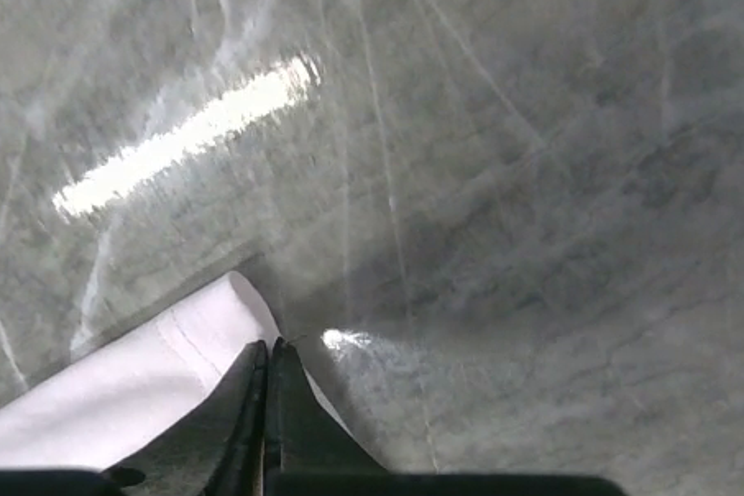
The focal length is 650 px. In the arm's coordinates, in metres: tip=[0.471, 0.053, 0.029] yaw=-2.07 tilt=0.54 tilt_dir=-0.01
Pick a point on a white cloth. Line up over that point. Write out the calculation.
White cloth: pixel (89, 416)
Going straight down, the gripper lands at: (289, 332)
Gap right in the image ≈ -0.060 m
Gap up in the image ≈ -0.034 m
Image right, in the arm's axes = (cos(yaw), sin(yaw)) = (cos(-2.07), sin(-2.07)) = (-0.479, -0.878)
Image up, in the arm's axes = (-sin(yaw), cos(yaw)) = (0.878, -0.479)
Move = gap right × image right + gap up × image up = -0.060 × (-0.479, -0.878) + (-0.034) × (0.878, -0.479) = (-0.001, 0.069) m
Target = tip + move = (0.471, 0.053) + (-0.001, 0.069) = (0.470, 0.122) m
Distance to move = √((-0.001)² + 0.069²) = 0.069 m
Lined up to begin with (within 0.02 m)? 0.069 ≥ 0.02, so no
